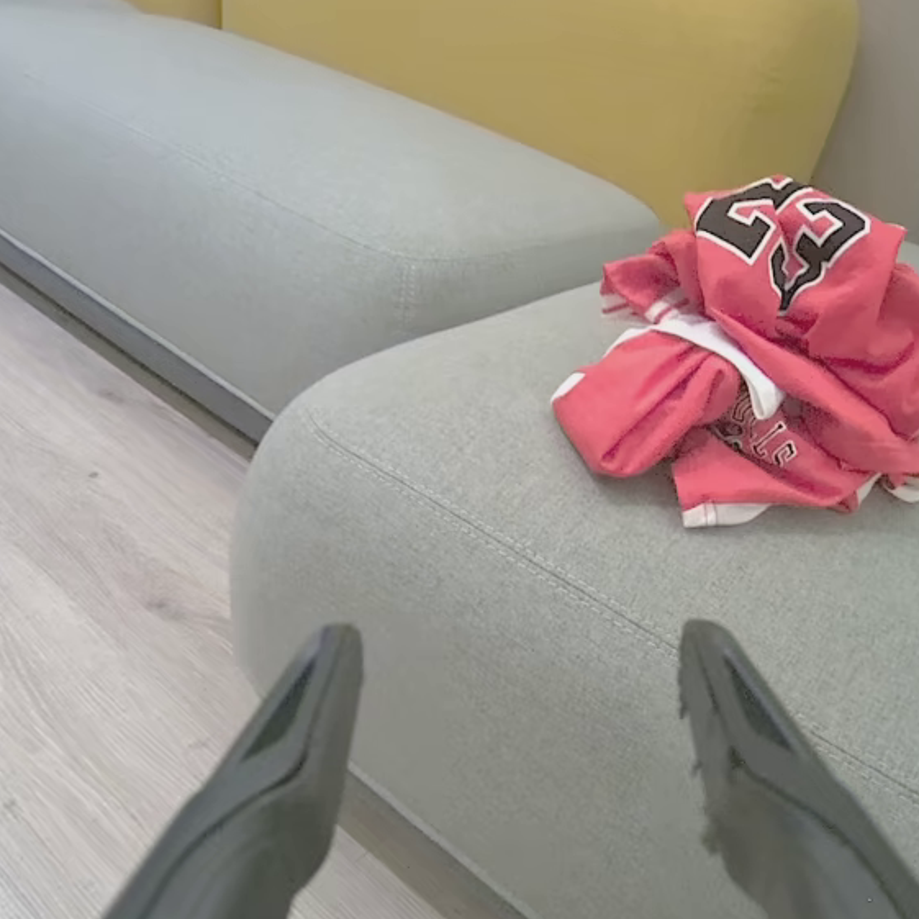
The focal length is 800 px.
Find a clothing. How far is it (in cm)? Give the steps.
Pixel: (769, 353)
Endpoints: (731, 190), (763, 506)
Size in pixels = √((763 − 731)² + (506 − 190)²) = 318 px
Real size ≈ 18.1 cm
Distance from the camera = focal length × real size / size in pixels = 800 × 18.1 / 318 = 45.5 cm
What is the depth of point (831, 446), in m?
0.437
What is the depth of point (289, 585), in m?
0.516
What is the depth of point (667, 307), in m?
0.467
